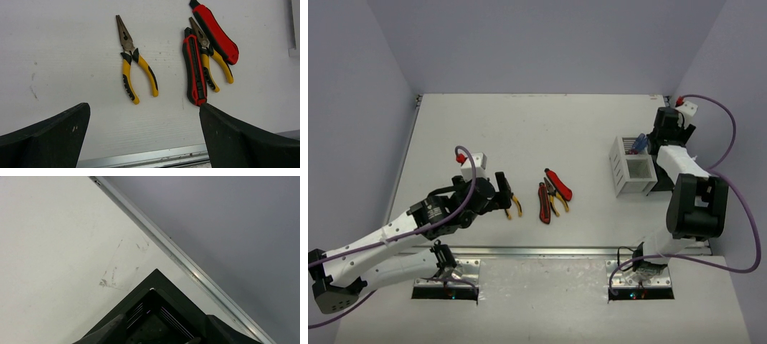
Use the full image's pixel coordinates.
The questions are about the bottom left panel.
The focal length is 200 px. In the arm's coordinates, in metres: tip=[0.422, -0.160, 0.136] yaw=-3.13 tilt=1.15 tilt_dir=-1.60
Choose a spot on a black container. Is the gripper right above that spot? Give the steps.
Black container: at (154, 285)
Where the gripper would land: (157, 335)
Error right in the picture: about -0.008 m
Error up in the picture: about 0.033 m
Picture right, in the arm's axes = (cos(yaw), sin(yaw)) = (cos(-3.13), sin(-3.13)) = (-1.000, -0.012)
Picture up, in the arm's axes = (-sin(yaw), cos(yaw)) = (0.012, -1.000)
Move = error right * picture right + error up * picture up = -0.008 * (-1.000, -0.012) + 0.033 * (0.012, -1.000) = (0.008, -0.033) m
Goal = tip + move = (0.422, -0.160) + (0.008, -0.033) = (0.430, -0.193) m
Distance to move = sqrt(0.008^2 + (-0.033)^2) = 0.034 m
Lined up (within 0.02 m)? 0.034 >= 0.02, so no
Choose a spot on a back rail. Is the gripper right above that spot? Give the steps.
Back rail: at (206, 285)
Where the gripper would land: (157, 335)
Error right in the picture: about 0.083 m
Error up in the picture: about 0.085 m
Picture right, in the arm's axes = (cos(yaw), sin(yaw)) = (cos(-3.13), sin(-3.13)) = (-1.000, -0.012)
Picture up, in the arm's axes = (-sin(yaw), cos(yaw)) = (0.012, -1.000)
Move = error right * picture right + error up * picture up = 0.083 * (-1.000, -0.012) + 0.085 * (0.012, -1.000) = (-0.082, -0.086) m
Goal = tip + move = (0.422, -0.160) + (-0.082, -0.086) = (0.340, -0.246) m
Distance to move = sqrt((-0.082)^2 + (-0.086)^2) = 0.119 m
Lined up (within 0.02 m)? 0.119 >= 0.02, so no
